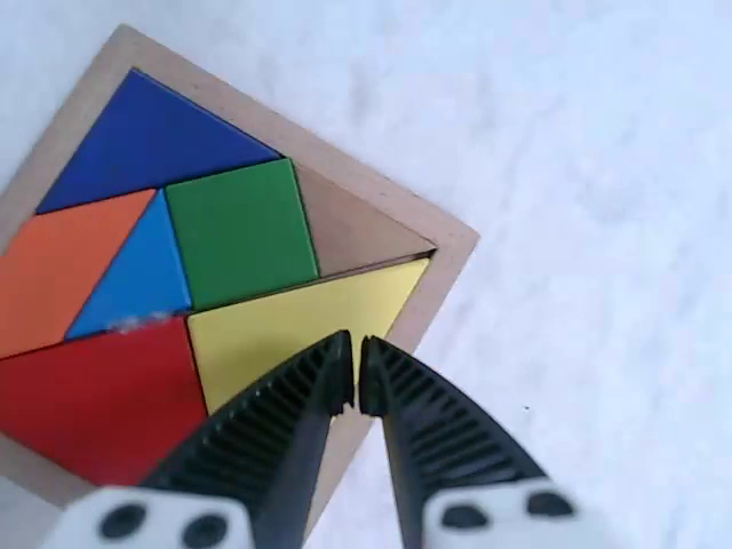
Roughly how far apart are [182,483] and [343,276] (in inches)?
3.10

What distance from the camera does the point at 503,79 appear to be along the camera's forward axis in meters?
0.172

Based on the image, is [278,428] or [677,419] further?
[677,419]

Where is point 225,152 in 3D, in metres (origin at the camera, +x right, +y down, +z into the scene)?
(-0.037, -0.032, 0.146)

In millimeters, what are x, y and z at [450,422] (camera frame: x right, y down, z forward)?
(17, 29, 97)

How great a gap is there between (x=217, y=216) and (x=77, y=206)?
0.124 feet

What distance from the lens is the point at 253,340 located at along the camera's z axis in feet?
0.477

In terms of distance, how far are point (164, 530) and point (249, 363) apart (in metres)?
0.074

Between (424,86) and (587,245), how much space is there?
0.074m

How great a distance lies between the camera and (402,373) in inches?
4.45

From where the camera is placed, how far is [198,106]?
146 mm

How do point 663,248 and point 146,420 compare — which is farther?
point 663,248

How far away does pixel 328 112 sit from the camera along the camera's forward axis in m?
0.166

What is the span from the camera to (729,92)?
183 mm

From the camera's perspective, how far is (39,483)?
139 millimetres

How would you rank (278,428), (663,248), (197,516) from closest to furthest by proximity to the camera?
(197,516)
(278,428)
(663,248)

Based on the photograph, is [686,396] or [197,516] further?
[686,396]

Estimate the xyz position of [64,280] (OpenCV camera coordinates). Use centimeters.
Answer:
(-7.9, 0.4, 14.1)

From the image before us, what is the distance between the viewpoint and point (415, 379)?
111 millimetres

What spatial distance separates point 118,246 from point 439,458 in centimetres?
10.2

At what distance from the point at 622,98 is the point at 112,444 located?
191mm

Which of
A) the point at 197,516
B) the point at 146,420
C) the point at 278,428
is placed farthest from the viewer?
the point at 146,420

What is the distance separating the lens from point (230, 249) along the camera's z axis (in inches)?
5.72
